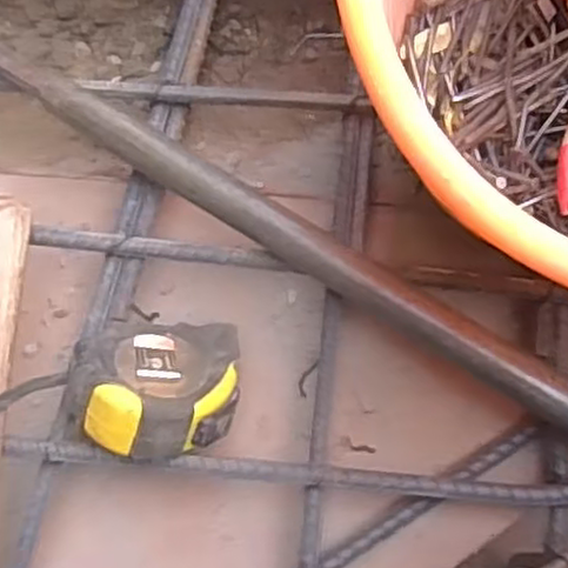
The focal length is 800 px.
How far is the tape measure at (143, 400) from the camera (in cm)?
45.1
